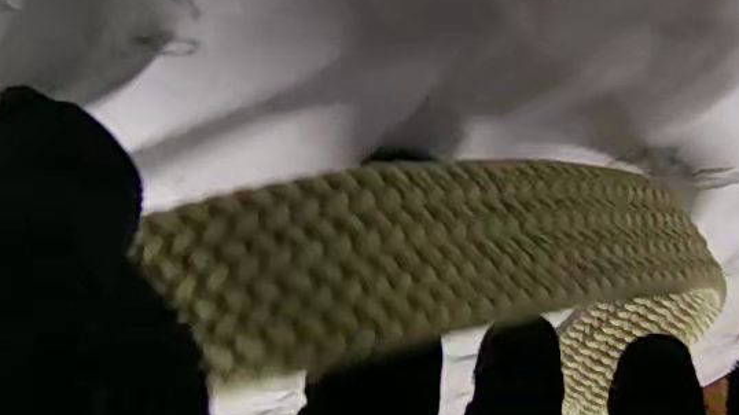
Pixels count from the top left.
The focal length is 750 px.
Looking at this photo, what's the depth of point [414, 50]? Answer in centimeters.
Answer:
13 centimeters
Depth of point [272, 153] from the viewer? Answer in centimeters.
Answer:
14 centimeters
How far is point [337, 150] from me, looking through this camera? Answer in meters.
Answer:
0.15 meters
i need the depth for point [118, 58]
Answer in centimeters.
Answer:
11 centimeters
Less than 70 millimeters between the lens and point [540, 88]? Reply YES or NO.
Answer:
NO
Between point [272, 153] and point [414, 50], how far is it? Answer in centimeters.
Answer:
3 centimeters
